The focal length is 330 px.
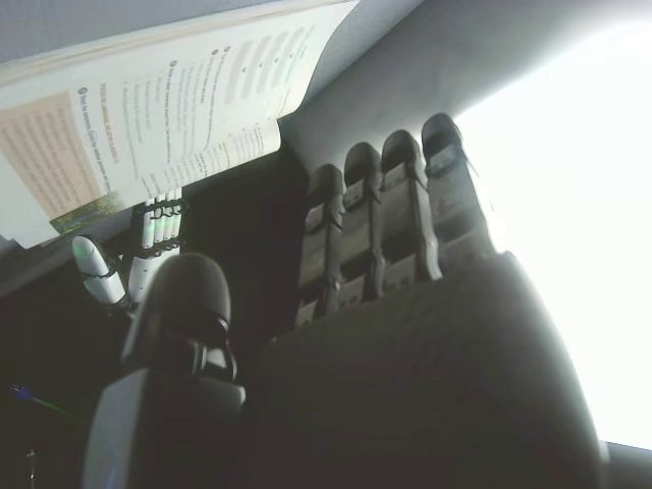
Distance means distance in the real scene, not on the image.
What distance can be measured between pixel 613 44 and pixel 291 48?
34.1 centimetres

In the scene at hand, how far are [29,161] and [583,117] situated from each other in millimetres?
520

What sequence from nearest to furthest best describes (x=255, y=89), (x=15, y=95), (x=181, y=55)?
(x=15, y=95)
(x=181, y=55)
(x=255, y=89)

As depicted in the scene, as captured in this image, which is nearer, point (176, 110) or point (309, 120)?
point (176, 110)

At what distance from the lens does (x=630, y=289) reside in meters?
0.446

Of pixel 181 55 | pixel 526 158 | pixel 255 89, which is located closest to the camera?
pixel 181 55

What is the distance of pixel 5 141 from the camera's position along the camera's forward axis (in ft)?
0.546

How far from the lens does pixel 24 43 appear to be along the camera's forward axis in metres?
0.129

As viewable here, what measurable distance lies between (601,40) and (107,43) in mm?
455

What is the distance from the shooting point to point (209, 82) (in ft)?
0.833

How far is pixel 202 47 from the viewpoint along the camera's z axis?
211 millimetres

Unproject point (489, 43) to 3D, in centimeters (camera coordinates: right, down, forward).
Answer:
(17.5, -27.1, 41.5)

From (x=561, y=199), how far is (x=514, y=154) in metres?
0.087

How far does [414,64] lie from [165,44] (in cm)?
38.3

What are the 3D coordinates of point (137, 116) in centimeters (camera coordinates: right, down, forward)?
(-14.6, -9.9, 22.9)

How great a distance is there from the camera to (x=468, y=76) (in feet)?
1.465

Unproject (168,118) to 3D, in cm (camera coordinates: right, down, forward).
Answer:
(-13.9, -10.9, 25.8)

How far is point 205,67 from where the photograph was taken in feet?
0.768

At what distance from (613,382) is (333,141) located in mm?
623

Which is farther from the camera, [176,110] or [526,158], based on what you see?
[526,158]

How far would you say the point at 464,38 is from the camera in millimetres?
428

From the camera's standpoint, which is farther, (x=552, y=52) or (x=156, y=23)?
(x=552, y=52)

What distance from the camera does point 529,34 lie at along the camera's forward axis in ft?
1.270
